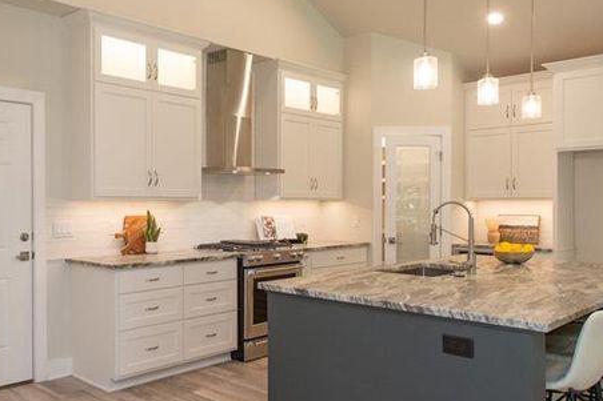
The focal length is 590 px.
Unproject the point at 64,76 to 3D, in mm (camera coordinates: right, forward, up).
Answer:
(-1796, 4263, 944)

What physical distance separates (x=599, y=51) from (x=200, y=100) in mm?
3814

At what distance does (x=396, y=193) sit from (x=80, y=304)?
140 inches

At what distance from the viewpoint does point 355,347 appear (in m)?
2.76

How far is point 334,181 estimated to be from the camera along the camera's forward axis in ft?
21.1

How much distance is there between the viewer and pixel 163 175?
463 cm

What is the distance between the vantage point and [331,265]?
5.91 metres

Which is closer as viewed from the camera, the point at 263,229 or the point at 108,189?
the point at 108,189

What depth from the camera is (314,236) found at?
21.5 ft

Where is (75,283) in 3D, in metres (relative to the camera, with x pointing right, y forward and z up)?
(-1.70, 4.22, -0.62)

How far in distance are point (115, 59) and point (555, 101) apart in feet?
13.2

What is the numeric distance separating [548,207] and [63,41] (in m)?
4.99

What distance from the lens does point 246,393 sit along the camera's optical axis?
4077 mm

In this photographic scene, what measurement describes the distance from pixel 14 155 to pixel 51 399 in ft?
5.65

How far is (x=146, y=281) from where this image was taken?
413 cm

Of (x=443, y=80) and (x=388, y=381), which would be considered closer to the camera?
(x=388, y=381)

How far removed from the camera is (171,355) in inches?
169

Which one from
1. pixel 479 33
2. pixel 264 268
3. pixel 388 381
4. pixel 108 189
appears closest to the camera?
pixel 388 381

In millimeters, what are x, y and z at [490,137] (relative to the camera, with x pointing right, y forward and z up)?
(1932, 6658, 654)

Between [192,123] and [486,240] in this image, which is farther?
[486,240]

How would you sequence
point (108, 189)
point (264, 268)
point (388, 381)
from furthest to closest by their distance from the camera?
point (264, 268)
point (108, 189)
point (388, 381)

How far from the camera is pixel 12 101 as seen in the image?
393 cm

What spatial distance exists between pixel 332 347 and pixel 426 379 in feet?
1.56
